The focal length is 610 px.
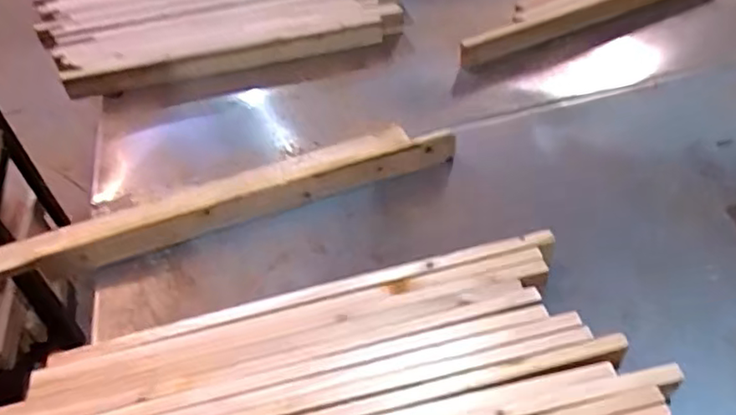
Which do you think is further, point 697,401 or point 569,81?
point 569,81

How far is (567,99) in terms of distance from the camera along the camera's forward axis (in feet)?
2.71

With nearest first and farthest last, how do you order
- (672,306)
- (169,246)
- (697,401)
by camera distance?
(697,401) < (672,306) < (169,246)

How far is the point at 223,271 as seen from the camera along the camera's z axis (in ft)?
2.20

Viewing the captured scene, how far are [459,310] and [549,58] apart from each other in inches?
20.23

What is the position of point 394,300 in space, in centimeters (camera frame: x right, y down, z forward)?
(2.5, 8.9, 58.4)

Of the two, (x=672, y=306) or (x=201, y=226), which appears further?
(x=201, y=226)

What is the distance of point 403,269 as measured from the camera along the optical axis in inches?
23.76

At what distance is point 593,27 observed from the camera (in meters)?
0.93

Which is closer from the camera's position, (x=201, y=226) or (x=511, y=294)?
(x=511, y=294)

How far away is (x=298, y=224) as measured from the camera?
0.71 m

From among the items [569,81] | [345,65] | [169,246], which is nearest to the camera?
[169,246]

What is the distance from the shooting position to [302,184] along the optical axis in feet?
2.35

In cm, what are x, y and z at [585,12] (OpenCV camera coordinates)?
(31.9, -28.6, 90.3)

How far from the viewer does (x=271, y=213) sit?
2.346 ft

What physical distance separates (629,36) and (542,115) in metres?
0.27

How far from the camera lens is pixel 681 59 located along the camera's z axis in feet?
3.34

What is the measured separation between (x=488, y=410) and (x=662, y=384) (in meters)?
0.15

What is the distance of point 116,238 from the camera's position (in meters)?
0.68

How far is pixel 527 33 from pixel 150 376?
0.68 m

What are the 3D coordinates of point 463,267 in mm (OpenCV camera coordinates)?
(93, 58, 598)

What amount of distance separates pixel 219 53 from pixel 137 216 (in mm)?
340

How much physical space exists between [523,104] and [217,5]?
0.54 m
